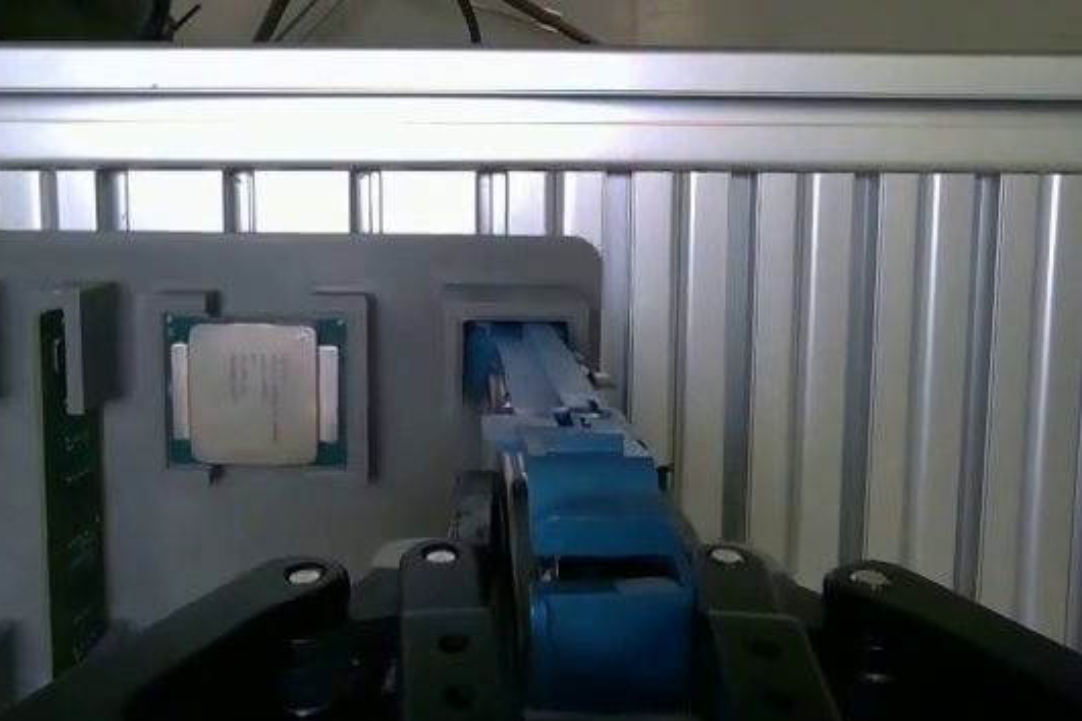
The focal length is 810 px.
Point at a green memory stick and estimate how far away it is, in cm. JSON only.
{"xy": [74, 500], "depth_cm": 23.7}
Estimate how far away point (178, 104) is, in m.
0.25
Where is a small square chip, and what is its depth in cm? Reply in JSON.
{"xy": [253, 394], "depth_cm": 23.7}
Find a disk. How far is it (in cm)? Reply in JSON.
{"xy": [591, 538], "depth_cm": 11.1}
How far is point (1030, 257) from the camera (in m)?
0.27
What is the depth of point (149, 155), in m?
0.25
